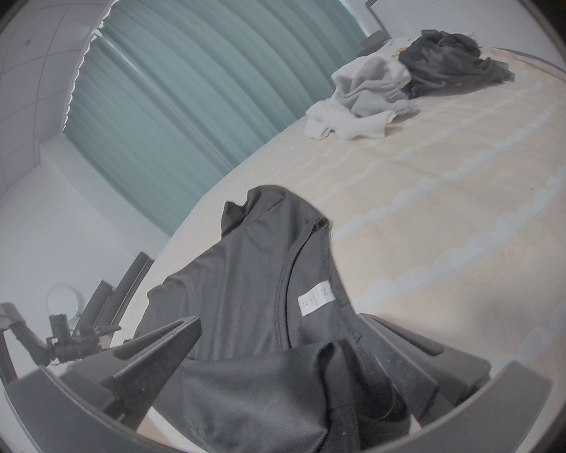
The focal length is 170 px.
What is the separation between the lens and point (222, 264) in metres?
0.287

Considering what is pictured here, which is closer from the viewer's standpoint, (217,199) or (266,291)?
(266,291)

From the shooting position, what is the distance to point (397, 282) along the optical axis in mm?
107

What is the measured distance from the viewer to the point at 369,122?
0.243m

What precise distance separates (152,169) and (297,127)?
1.851 meters

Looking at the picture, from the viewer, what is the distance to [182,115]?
133.5cm

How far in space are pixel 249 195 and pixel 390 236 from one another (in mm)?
339

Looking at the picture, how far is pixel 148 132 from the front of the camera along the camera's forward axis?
4.570 ft

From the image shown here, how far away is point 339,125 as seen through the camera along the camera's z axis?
1.050 feet

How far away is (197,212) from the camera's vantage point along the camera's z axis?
1.029 m

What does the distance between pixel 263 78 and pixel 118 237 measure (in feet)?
8.438

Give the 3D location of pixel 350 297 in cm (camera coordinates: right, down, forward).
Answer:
(5.4, 5.6, 12.4)

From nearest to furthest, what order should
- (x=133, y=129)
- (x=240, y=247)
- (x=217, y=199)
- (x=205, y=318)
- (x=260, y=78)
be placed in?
(x=205, y=318) → (x=240, y=247) → (x=217, y=199) → (x=260, y=78) → (x=133, y=129)

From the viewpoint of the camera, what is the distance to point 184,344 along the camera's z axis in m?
0.067

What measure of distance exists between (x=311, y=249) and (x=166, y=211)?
259.9cm

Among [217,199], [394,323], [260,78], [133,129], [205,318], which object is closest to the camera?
[394,323]

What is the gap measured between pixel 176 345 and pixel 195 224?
80.6 cm

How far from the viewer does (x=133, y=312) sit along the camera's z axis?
1.767 ft

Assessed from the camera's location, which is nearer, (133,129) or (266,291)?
(266,291)

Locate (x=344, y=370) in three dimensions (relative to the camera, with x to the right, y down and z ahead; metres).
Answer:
(0.040, 0.089, 0.083)

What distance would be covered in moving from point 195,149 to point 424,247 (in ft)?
6.477

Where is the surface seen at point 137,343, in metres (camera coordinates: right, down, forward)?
(-0.060, 0.048, 0.046)

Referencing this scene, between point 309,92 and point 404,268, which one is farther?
point 309,92
